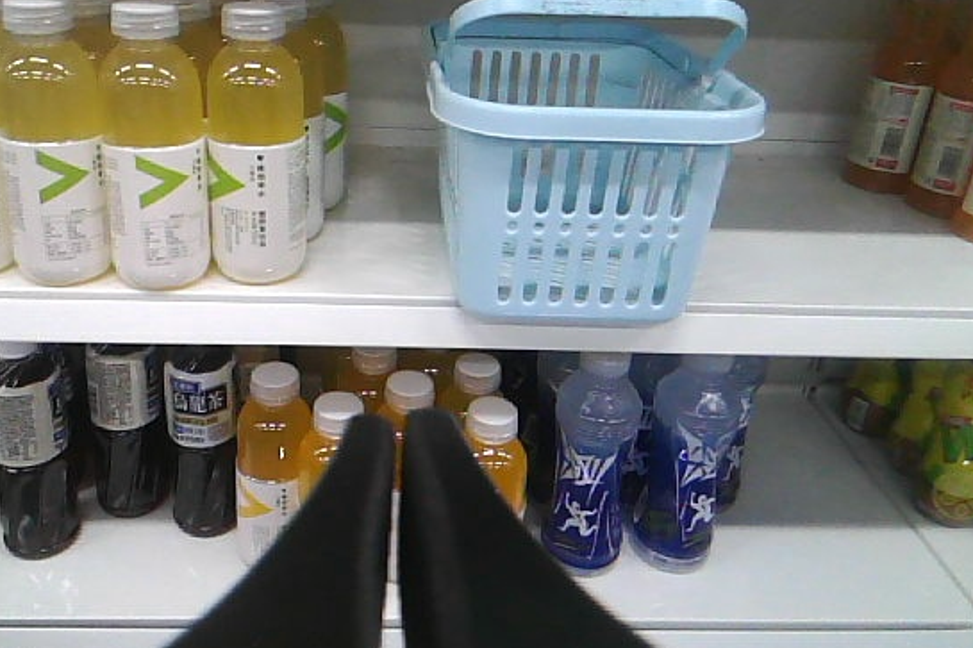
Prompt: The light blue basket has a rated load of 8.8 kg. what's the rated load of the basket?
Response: The basket is rated for 8.8 kg.

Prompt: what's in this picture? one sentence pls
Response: White shelves stocked with bottled drinks, with a light blue plastic basket on the upper shelf and dark gripper fingers in front.

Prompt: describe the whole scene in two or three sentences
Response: Two white shelves hold bottled drinks, with a light blue slotted basket sitting on the upper one near bottles of yellow liquid. The lower shelf has dark bottles, orange drinks with white caps and blue bottles, plus some yellow-green items at the right. Two dark gripper fingers reach in from the bottom of the frame.

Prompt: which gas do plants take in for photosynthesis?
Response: Plants take in carbon dioxide for photosynthesis.

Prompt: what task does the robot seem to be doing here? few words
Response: Possibly picking a drink from a shelf

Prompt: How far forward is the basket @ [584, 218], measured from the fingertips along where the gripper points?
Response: 39.8 centimetres.

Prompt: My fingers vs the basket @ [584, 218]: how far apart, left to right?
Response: 11.9 centimetres to the right.

